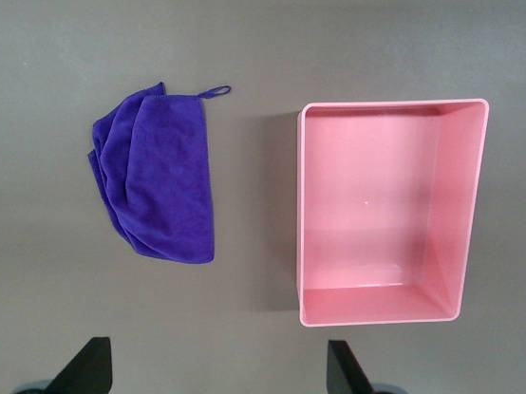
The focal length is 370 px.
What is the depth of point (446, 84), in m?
0.552
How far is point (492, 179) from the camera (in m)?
0.594
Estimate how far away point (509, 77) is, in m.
0.550
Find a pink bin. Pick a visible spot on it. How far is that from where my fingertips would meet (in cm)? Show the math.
Where the fingertips would meet: at (223, 347), depth ≈ 16.4 cm
Pink bin: at (389, 169), depth ≈ 58.3 cm
Ahead = object depth - fingertip depth = 58.3 - 16.4 = 41.9 cm
Right of the fingertips ≈ 23.7 cm
Down from the fingertips ≈ -12.9 cm
Straight-line distance = sqrt(ahead^2 + right^2 + down^2) = sqrt(41.9^2 + 23.7^2 + (-12.9)^2) = 49.8 cm
